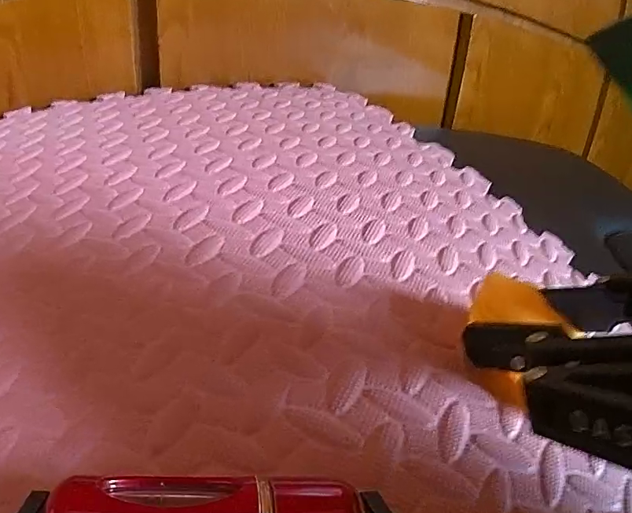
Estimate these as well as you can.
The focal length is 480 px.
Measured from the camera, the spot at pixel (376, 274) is 23 cm away.
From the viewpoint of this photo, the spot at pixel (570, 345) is 13 cm away.
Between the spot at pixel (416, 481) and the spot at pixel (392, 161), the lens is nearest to the spot at pixel (416, 481).
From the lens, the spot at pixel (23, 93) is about 38 cm away.
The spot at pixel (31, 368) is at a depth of 15 cm.
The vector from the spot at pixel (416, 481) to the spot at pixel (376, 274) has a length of 11 cm.
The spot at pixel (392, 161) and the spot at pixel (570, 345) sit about 25 cm from each other.
